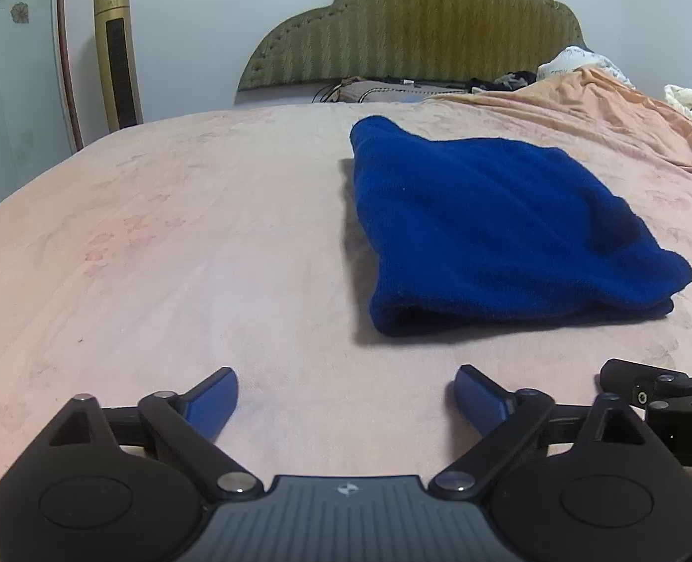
Input: Let me know the depth of the pink bed located at (152, 250). In meters, please. Return JSON.
Output: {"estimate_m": 0.25}
Input: Between the point at (485, 9) and the point at (160, 142), which is further from where the shot was taken? Return JSON.
Output: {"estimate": "point at (485, 9)"}
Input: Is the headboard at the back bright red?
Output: No, it's olive green
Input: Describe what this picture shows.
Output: A robot gripper with two open fingers faces a folded blue cloth on a pale pink bed, with a headboard and some bunched-up fabric in the background.
Input: Check whether the distance from the camera to the point at (573, 458) exceeds 0.03 m. Return JSON.
Output: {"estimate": true}
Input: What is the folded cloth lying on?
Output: A bed with a pale pink sheet
Input: camera to the point at (71, 493) distance pls
In meters, please. Return JSON.
Output: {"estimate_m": 0.05}
